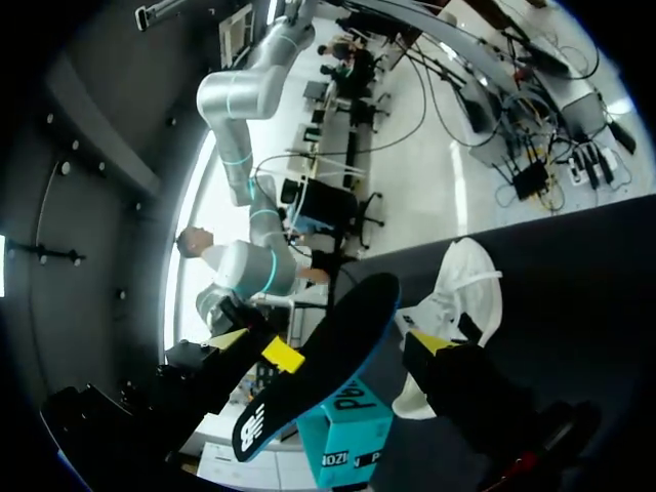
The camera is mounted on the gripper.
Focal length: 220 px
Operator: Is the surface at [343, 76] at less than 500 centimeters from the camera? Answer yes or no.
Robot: yes
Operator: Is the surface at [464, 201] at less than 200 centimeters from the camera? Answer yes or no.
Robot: yes
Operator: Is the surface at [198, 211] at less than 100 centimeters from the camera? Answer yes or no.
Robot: no
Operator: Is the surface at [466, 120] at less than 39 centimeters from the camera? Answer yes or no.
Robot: no
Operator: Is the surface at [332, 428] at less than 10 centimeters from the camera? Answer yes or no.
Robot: no
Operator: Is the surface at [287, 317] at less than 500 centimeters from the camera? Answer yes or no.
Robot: yes
